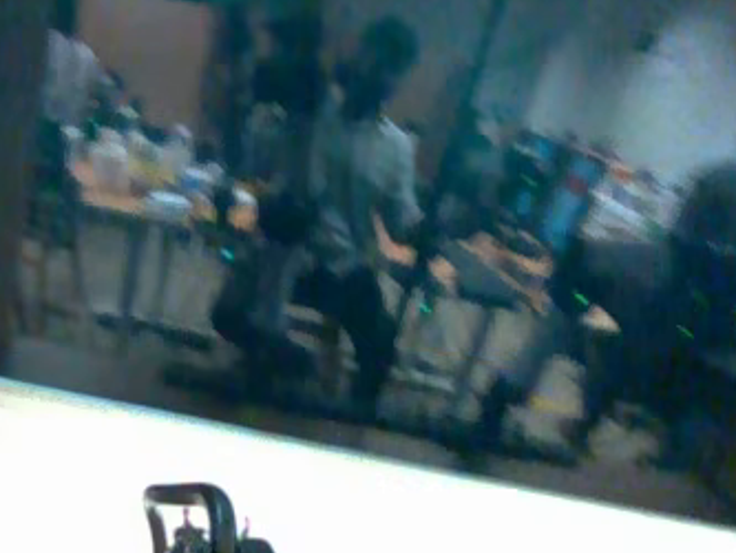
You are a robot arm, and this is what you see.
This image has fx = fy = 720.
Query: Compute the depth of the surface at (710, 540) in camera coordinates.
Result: 25.9 inches
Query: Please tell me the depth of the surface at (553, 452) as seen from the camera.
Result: 26.1 inches
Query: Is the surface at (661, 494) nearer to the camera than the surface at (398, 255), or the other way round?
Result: the surface at (398, 255)
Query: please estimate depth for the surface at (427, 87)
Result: 22.2 inches
